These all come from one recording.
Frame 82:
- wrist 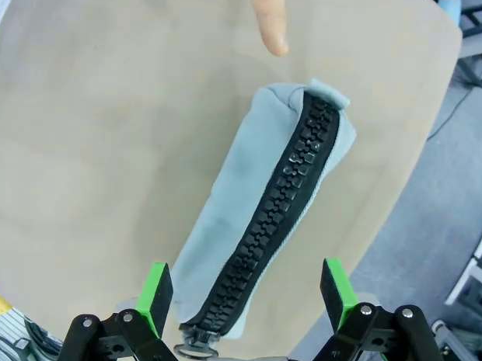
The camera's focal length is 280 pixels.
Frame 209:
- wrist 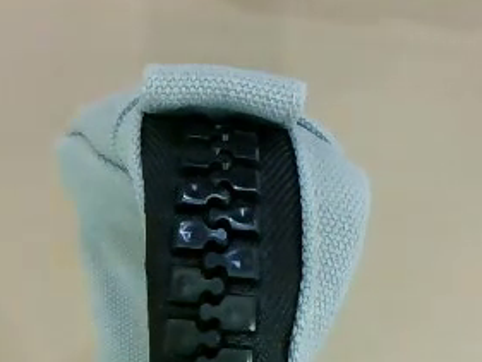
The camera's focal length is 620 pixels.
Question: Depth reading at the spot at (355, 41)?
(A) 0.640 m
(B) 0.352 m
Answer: B

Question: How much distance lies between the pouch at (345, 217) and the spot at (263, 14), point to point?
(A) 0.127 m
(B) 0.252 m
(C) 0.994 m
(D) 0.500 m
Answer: B

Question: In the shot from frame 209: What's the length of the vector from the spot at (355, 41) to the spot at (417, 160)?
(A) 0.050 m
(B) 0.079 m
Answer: B

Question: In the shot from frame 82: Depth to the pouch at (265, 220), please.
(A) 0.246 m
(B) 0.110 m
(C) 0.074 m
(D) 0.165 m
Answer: D

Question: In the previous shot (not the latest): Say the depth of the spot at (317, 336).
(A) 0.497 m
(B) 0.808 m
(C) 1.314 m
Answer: C

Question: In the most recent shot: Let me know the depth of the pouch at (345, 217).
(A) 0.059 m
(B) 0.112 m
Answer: B

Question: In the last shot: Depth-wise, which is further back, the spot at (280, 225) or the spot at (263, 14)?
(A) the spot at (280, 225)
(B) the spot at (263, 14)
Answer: B

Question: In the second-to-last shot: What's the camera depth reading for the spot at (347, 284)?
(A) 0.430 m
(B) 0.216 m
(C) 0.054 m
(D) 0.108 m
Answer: D

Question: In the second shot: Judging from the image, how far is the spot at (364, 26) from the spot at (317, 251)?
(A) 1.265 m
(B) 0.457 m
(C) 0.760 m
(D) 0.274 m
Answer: D

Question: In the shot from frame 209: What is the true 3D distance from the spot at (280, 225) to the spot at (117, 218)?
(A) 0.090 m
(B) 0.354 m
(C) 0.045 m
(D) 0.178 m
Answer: C

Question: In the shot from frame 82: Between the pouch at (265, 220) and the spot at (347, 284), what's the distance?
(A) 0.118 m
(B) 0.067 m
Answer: B

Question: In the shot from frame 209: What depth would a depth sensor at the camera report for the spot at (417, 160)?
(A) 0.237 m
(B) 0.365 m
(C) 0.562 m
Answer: B

